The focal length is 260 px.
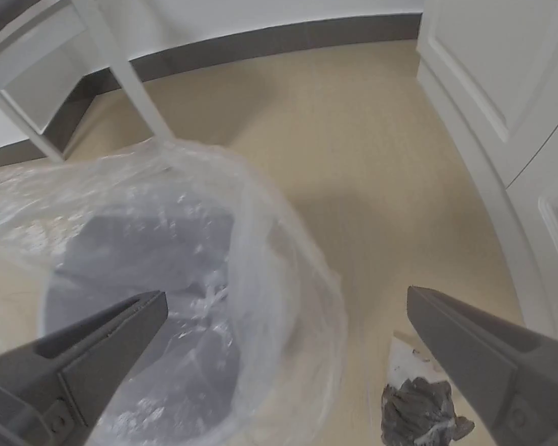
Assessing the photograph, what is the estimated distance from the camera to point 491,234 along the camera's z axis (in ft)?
1.245

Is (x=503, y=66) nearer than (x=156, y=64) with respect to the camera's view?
Yes

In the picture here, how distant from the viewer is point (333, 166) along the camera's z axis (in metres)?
0.488

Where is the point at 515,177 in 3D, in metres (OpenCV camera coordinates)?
(0.335, -0.046, 0.288)

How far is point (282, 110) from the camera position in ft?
1.894

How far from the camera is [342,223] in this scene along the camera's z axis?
1.447 ft

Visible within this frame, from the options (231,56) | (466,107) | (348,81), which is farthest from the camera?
(231,56)

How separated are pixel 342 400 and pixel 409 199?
33.6cm

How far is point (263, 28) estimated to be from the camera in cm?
60.9

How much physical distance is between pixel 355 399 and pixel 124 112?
2.938 feet

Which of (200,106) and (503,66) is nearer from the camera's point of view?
(503,66)

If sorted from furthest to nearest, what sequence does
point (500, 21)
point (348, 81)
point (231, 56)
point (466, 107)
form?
1. point (231, 56)
2. point (348, 81)
3. point (466, 107)
4. point (500, 21)

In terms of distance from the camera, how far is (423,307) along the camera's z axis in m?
0.087

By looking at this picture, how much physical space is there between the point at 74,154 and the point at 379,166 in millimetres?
839

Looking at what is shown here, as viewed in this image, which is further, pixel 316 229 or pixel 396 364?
pixel 316 229

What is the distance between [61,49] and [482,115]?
1.144m

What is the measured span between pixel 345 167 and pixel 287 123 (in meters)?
0.175

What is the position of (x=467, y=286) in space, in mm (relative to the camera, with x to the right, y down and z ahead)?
(290, 112, 360)

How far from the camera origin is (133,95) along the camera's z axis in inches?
12.79

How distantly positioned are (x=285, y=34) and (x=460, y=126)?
54.2 cm

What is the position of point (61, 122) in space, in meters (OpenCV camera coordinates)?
(-0.705, -0.284, 0.645)

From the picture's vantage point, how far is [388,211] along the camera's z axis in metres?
0.434

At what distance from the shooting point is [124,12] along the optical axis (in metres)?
0.520
